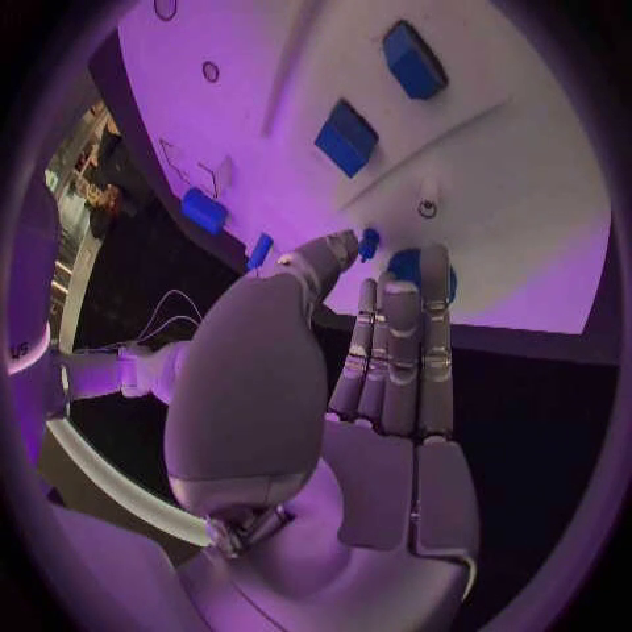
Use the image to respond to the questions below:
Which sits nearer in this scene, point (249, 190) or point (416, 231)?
point (416, 231)

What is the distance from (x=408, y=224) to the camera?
103 millimetres

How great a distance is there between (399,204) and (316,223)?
0.254 ft

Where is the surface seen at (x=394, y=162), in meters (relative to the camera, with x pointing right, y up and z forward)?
(0.037, 0.059, 0.069)

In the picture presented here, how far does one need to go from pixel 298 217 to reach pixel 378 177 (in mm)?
92

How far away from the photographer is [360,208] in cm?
11.4

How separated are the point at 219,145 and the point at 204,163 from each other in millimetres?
18

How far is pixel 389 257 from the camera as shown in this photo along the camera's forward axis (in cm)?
14.4

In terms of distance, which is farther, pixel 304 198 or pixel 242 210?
pixel 242 210

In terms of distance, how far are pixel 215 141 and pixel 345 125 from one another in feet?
0.400

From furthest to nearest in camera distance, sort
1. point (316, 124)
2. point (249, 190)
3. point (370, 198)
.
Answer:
point (249, 190)
point (370, 198)
point (316, 124)

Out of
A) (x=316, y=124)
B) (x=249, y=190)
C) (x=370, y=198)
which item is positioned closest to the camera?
(x=316, y=124)

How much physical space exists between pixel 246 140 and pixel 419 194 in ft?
0.393

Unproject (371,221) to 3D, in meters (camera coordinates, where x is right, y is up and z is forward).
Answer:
(0.039, 0.055, 0.119)

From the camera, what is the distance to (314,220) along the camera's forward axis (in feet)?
0.494

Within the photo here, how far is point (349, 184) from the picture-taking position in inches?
3.86

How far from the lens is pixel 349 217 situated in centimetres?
12.7

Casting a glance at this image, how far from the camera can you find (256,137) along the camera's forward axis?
3.76 inches

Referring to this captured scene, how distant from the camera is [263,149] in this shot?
10.3 centimetres

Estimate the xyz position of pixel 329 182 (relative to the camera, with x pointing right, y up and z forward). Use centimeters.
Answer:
(0.8, 7.1, 10.5)

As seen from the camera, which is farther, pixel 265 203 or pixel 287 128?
pixel 265 203

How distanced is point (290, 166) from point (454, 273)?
5.36 inches

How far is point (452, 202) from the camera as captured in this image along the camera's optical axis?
7.2 cm
